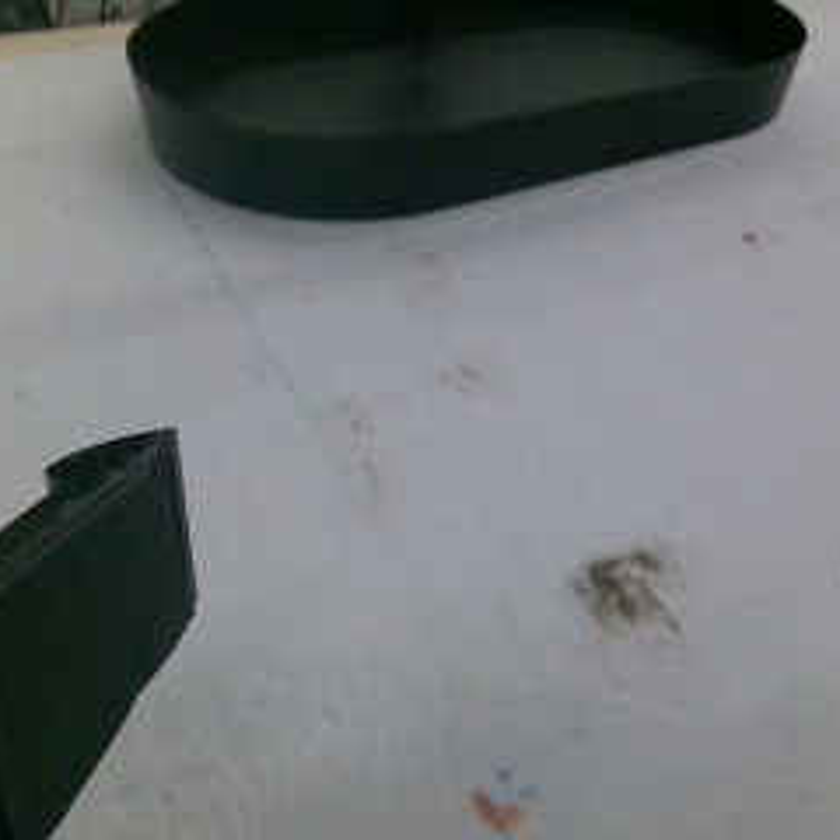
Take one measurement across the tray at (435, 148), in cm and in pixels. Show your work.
Physical span ≈ 25.5 cm
Opposite edges: (141, 110), (778, 110)
Apparent span = 778 − 141 = 637 px
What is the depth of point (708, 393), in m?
0.210
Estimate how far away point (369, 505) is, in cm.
17.6
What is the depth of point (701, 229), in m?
0.270
